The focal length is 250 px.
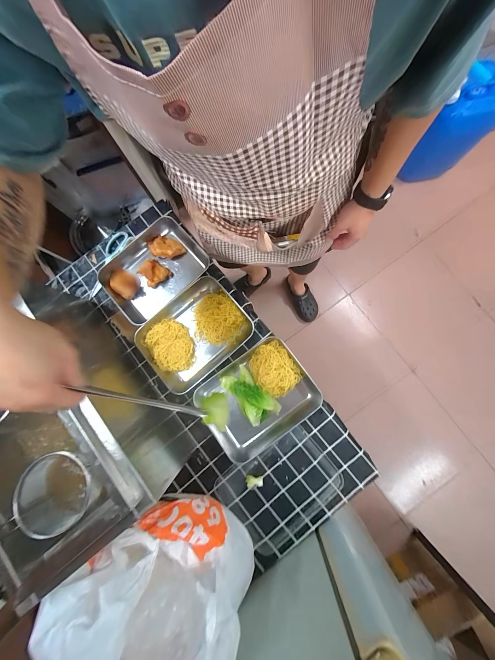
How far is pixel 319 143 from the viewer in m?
0.26

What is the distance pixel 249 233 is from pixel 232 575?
0.66 meters

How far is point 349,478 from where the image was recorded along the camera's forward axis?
1.942 ft

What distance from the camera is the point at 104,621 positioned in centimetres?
36.7

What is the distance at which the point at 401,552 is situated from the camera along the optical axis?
116.6 centimetres

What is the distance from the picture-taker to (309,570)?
0.54 meters

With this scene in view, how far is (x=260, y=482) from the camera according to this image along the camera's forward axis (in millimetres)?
585

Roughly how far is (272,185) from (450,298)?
1506mm

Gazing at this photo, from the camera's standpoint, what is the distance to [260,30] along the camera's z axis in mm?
136

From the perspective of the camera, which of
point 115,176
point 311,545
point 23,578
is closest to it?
point 23,578

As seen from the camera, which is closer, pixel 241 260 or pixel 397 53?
pixel 397 53

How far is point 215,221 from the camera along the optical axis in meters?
0.46

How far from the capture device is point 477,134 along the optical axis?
1.12 meters

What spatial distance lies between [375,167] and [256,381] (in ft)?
1.59

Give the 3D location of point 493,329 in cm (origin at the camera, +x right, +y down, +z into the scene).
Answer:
(123.2, -1.1, 127.9)

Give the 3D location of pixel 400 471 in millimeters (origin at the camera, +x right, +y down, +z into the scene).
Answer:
(736, 676, 1248)

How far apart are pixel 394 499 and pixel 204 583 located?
120.4 cm

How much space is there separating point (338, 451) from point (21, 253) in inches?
26.98

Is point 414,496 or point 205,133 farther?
point 414,496

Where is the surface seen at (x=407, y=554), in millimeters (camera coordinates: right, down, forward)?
(701, 978, 1151)

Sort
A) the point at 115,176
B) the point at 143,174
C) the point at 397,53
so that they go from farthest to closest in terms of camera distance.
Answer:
the point at 115,176
the point at 143,174
the point at 397,53

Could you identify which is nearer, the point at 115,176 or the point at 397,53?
the point at 397,53

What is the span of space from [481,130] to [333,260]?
0.83 meters
